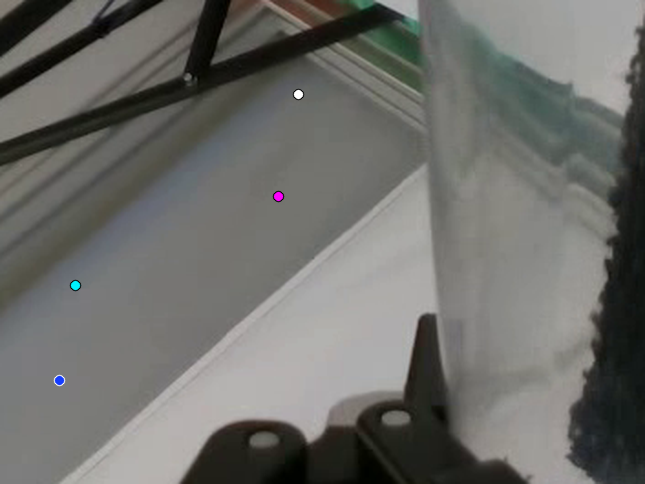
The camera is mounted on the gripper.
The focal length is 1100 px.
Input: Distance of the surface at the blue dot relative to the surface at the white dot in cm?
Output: 34.3
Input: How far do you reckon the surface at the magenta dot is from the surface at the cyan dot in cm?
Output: 20.5
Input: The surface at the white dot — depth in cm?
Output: 106.9
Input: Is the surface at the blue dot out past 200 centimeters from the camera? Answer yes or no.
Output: No
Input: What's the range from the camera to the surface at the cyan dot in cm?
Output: 102.9
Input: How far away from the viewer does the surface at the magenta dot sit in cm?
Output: 98.7
